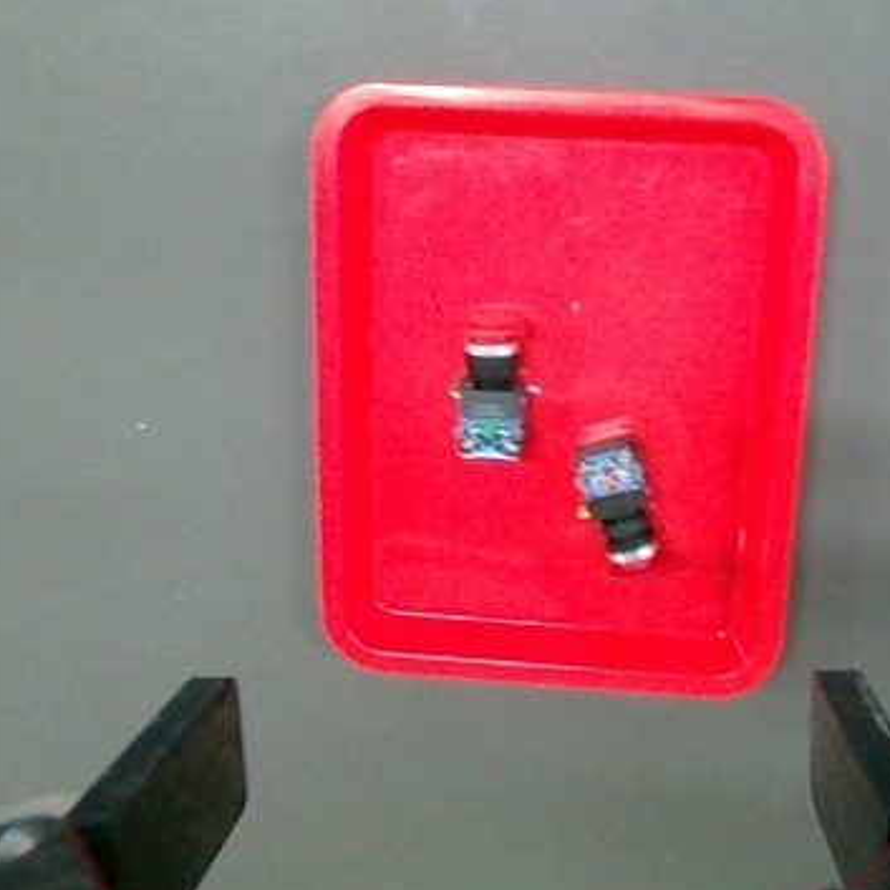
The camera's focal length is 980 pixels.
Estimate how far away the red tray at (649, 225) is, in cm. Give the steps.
True size: about 33.3 cm
Edge pixels: (544, 682), (573, 92)
Size in pixels = sqrt((573 - 544)^2 + (682 - 92)^2) = 591 px
Depth = focal length * true size / size in pixels = 980 * 33.3 / 591 = 55.2 cm
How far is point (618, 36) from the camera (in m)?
0.513
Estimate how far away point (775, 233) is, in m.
0.522
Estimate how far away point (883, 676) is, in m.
0.581
